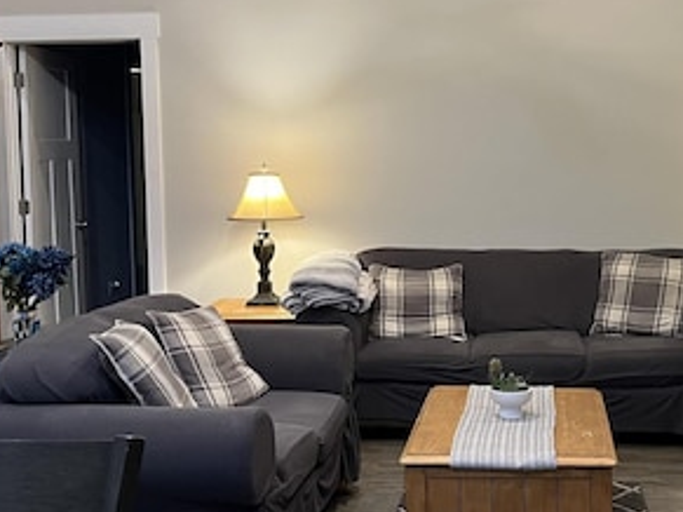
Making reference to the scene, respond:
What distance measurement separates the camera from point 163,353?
12.2 feet

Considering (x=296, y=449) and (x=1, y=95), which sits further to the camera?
(x=1, y=95)

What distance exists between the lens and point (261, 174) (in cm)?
577

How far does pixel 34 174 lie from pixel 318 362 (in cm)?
290

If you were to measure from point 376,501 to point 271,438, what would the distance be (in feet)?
4.13

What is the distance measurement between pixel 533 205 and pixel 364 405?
4.91 feet

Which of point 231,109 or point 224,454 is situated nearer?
point 224,454

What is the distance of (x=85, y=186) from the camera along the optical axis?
24.0 feet

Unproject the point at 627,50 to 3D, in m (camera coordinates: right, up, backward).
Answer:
(1.54, 1.10, -5.66)

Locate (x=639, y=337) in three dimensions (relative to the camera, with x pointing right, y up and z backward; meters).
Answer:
(1.46, -0.40, -5.21)

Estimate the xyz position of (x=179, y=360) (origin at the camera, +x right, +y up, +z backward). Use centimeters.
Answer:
(-55, -36, -386)

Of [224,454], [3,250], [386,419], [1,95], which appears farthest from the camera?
[1,95]

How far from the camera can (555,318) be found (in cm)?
551

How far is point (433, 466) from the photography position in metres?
3.41

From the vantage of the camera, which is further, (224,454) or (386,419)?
(386,419)

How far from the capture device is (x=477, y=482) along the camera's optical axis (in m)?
3.42

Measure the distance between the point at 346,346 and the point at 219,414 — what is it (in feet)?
4.16

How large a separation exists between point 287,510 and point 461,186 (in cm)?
284

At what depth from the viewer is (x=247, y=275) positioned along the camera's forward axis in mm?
6165

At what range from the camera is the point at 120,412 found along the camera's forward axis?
327 centimetres

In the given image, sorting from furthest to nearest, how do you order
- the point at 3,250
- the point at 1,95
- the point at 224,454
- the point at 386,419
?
the point at 1,95
the point at 386,419
the point at 3,250
the point at 224,454

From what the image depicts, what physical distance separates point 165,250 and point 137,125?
1.87 m

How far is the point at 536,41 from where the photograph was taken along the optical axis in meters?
5.74
